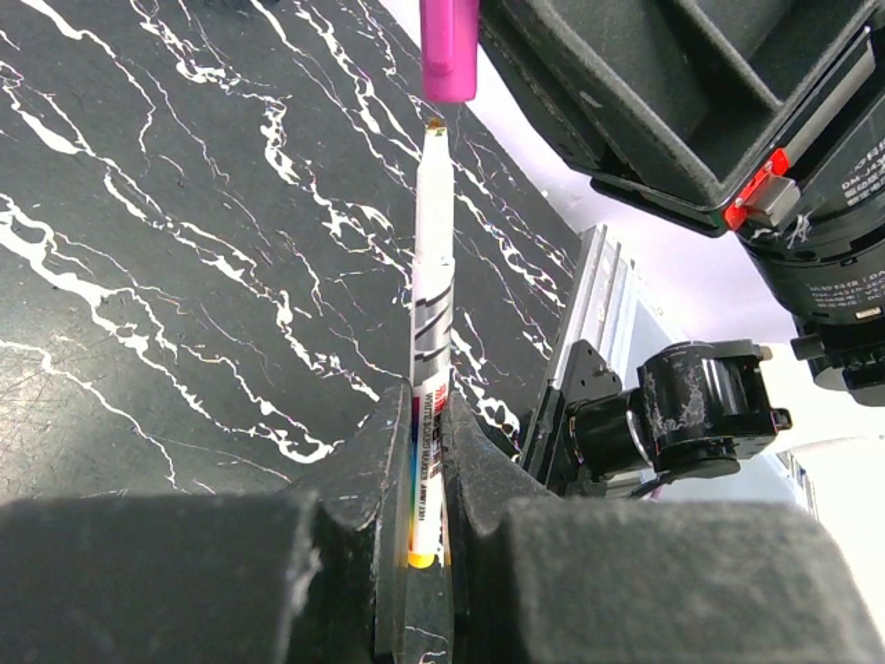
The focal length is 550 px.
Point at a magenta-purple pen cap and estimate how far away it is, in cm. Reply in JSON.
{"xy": [450, 21], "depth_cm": 9.9}
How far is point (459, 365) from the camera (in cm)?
39.3
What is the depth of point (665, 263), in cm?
64.3
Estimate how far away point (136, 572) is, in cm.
3.2
